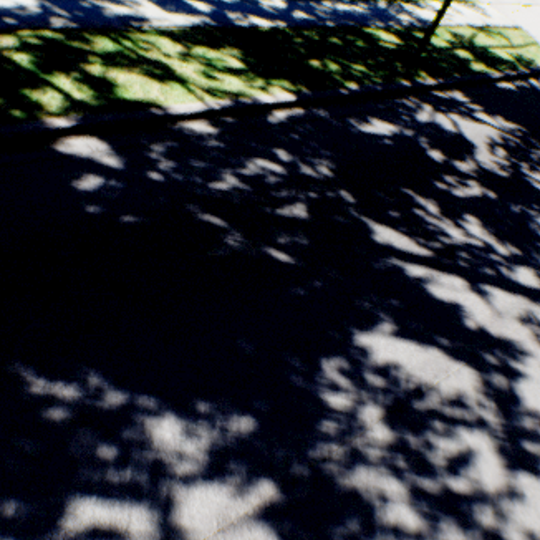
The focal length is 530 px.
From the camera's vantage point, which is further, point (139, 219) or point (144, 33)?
point (144, 33)

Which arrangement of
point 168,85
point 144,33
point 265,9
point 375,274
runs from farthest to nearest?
point 265,9 > point 144,33 > point 168,85 > point 375,274

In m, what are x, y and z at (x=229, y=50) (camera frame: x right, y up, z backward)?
(-0.68, 3.45, -8.46)

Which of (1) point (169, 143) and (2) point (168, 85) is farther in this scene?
(2) point (168, 85)

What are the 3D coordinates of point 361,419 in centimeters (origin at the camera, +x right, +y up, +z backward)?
(77, -130, -462)

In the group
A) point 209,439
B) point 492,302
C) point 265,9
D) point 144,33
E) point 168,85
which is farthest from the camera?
point 265,9

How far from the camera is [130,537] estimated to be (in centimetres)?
330

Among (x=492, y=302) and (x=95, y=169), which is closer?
(x=95, y=169)

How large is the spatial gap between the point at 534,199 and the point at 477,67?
461cm

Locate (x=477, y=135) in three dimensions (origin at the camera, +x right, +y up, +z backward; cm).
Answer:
(358, 234, -976)

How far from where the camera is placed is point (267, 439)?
415cm

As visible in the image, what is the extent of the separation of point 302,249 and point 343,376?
5.31 ft

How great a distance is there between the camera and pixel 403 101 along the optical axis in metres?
9.69

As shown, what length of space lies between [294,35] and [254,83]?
7.84 ft

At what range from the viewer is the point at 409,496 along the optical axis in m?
4.28

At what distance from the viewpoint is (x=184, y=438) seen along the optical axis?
3902 millimetres

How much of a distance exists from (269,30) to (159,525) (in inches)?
336

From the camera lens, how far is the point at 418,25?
12.7m

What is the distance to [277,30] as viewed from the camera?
9.67 metres

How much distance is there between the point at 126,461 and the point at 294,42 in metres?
8.12

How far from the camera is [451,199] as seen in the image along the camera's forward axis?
7836 millimetres

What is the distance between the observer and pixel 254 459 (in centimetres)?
399

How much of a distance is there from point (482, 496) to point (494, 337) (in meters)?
2.01
